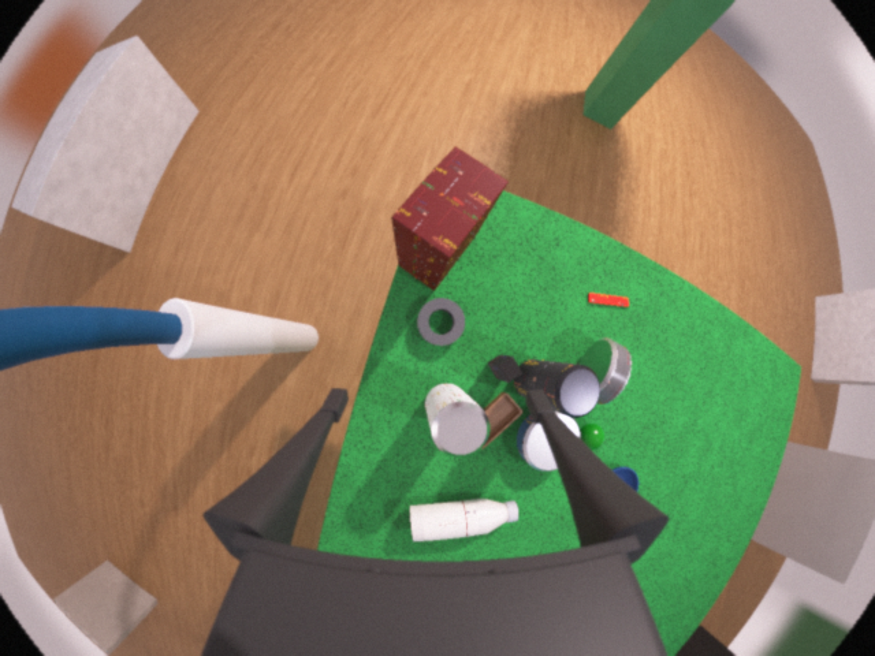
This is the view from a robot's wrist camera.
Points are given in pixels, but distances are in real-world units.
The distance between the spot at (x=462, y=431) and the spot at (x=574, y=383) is 11.6 centimetres.
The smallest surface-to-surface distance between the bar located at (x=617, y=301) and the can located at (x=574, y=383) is 11.5 centimetres.
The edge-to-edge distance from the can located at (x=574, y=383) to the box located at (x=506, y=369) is 0.9 centimetres.
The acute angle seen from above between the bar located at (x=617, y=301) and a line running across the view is 3°.
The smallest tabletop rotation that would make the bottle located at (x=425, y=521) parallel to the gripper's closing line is 4°.
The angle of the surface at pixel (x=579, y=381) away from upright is 90°.
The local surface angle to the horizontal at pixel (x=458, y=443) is 0°.
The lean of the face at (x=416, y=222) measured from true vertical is 89°.
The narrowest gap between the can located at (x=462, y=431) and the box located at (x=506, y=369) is 4.7 centimetres.
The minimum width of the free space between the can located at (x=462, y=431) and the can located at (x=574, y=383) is 6.7 centimetres.
